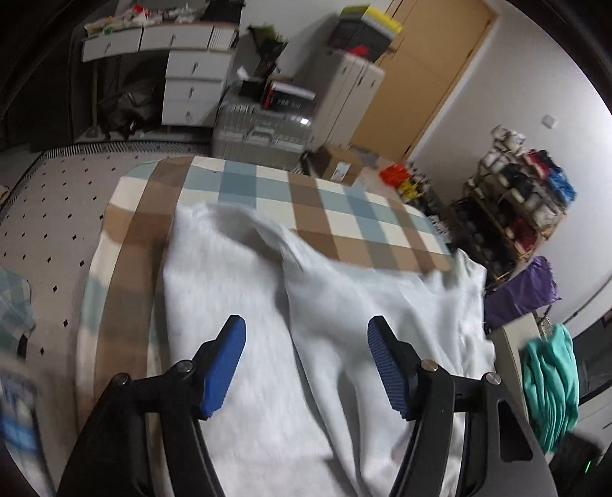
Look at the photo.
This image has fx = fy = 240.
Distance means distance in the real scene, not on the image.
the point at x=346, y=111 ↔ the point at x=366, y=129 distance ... 63.5 centimetres
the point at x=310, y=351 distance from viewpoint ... 20.5 centimetres
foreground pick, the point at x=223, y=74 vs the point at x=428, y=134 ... the point at x=223, y=74
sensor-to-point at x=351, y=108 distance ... 100.6 centimetres
